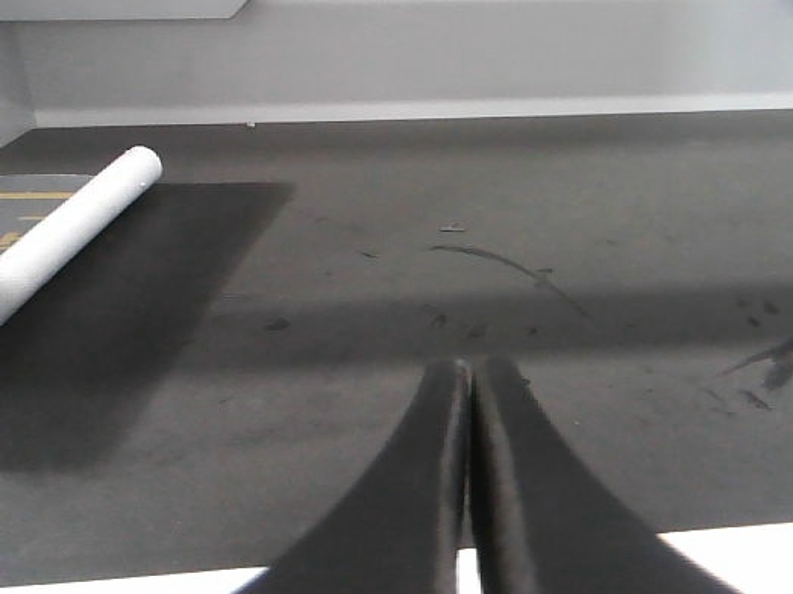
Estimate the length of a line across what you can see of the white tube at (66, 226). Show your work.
Real size ≈ 3.2 cm
Edge pixels: (53, 212), (84, 245)
Apparent size = √((84 - 53)² + (245 - 212)²) = 45 px
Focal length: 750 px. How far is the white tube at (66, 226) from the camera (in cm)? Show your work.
Distance = focal length · real size / apparent size = 750 · 3.2 / 45 = 53.3 cm
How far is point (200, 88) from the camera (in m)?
0.943
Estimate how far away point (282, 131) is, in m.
0.921
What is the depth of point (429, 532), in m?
0.071
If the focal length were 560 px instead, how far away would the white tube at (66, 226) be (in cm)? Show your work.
Distance = focal length · real size / apparent size = 560 · 3.2 / 45 = 39.8 cm
